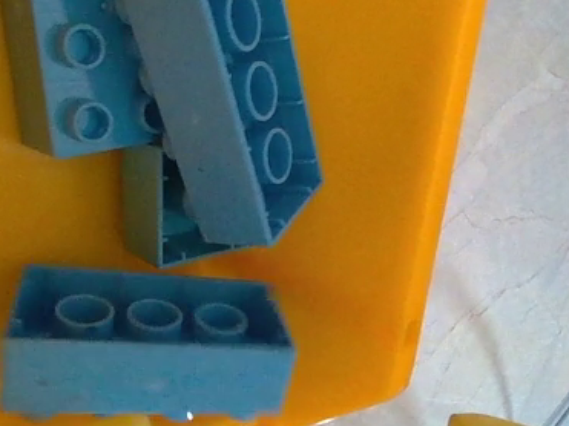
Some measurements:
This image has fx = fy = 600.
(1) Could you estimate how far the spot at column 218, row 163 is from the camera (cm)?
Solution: Looking through the camera, the spot at column 218, row 163 is about 13.2 cm away.
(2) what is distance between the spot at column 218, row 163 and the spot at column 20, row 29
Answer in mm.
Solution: The spot at column 218, row 163 and the spot at column 20, row 29 sit about 51 mm from each other.
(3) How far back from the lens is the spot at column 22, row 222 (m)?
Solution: The estimated depth of the spot at column 22, row 222 from the camera is 0.151 m.
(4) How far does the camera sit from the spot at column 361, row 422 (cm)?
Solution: The spot at column 361, row 422 has a depth from the camera of 28.6 cm.
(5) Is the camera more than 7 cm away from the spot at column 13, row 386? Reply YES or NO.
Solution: YES
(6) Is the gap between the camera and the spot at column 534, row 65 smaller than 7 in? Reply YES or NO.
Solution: NO
